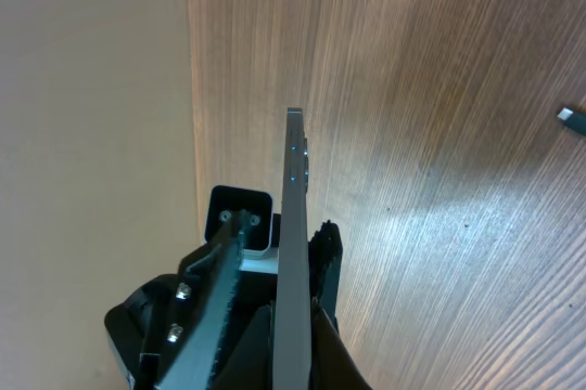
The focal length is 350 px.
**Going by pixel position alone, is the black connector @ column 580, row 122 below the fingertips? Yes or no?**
No

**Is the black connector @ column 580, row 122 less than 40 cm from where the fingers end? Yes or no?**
Yes

